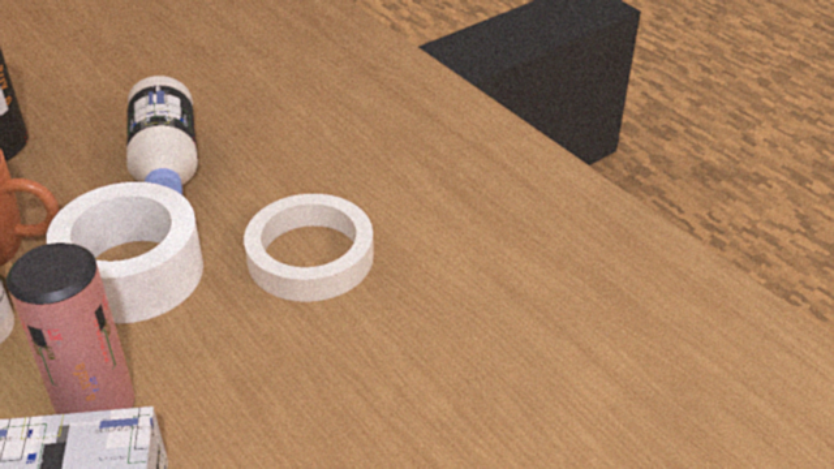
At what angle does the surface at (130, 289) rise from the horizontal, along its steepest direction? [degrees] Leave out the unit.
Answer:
90
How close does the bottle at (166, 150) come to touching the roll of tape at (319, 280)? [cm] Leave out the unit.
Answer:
6.9
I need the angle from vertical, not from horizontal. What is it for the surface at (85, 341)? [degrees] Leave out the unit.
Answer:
0
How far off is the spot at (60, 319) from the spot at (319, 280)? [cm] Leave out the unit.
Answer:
21.2
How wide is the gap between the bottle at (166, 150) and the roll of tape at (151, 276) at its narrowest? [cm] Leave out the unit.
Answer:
0.7
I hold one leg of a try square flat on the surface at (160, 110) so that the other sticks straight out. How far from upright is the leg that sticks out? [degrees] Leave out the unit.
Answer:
8
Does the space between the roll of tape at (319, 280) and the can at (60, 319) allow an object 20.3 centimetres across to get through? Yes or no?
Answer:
No
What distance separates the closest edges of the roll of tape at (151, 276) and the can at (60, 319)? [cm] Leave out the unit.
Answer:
5.2
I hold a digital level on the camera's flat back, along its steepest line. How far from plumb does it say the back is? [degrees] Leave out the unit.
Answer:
42
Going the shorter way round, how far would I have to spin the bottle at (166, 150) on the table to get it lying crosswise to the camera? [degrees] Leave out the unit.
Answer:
78
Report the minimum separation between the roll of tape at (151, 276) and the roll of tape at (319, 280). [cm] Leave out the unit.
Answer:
3.5
